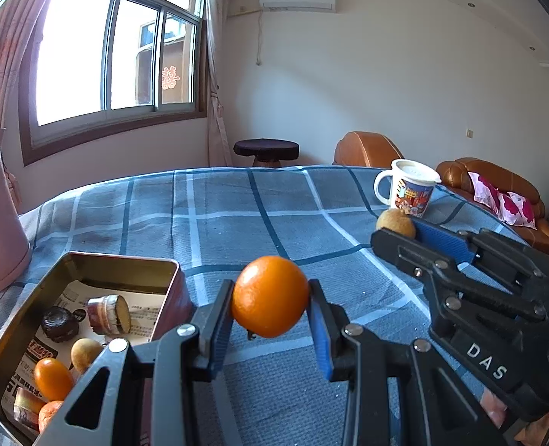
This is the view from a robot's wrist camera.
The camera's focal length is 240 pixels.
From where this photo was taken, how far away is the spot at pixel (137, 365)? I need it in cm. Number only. 5.9
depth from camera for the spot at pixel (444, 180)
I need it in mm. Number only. 1899
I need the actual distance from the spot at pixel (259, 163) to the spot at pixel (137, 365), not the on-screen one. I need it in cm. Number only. 206.4
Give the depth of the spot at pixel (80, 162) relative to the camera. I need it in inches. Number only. 33.3
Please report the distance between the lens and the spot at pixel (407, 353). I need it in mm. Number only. 63
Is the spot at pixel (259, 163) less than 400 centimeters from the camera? yes
